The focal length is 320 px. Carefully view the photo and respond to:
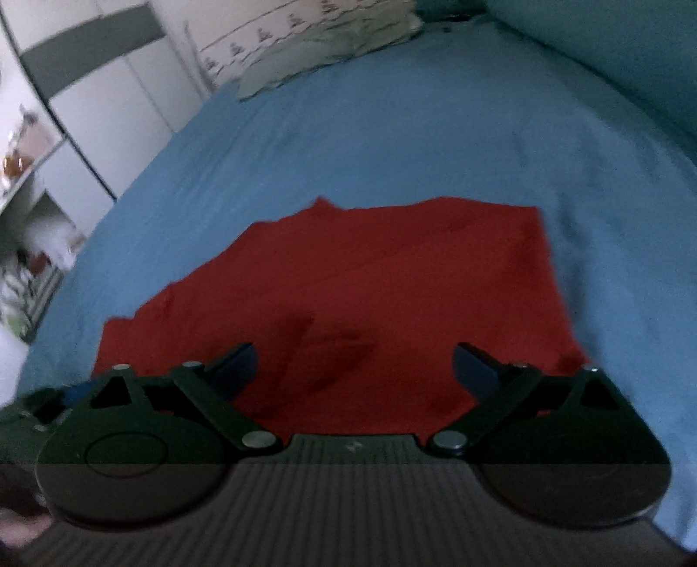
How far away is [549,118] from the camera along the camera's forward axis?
333mm

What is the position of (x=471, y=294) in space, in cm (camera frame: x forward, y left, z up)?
(21.4, -8.3, -1.2)

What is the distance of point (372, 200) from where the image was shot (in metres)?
0.329

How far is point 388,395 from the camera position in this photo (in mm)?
191

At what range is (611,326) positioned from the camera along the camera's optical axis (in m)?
0.162

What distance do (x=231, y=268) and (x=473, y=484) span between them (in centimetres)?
32.3

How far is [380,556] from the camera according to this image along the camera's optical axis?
0.033 metres

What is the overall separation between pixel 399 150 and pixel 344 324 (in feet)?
0.825

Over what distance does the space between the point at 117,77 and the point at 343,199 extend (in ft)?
3.868

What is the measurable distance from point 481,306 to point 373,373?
8.4 centimetres

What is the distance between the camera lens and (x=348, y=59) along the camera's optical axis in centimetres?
82.2

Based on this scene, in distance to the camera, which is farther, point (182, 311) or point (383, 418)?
point (182, 311)

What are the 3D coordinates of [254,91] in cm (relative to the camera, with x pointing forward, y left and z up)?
(87.1, 30.8, 58.7)

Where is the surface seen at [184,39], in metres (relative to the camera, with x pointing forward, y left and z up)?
(1.028, 0.765, 1.084)

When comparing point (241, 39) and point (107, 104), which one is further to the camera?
point (241, 39)

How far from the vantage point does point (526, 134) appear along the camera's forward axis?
1.069 feet

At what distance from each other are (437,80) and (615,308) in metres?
0.533

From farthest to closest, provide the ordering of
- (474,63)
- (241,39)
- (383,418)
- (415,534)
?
(241,39) > (474,63) > (383,418) > (415,534)

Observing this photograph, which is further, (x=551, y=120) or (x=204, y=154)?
(x=204, y=154)

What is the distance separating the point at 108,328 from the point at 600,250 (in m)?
0.551

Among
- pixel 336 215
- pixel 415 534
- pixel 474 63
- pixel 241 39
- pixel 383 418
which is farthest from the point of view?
pixel 241 39

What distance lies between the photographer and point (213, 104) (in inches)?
39.98

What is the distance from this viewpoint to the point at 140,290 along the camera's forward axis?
0.379m
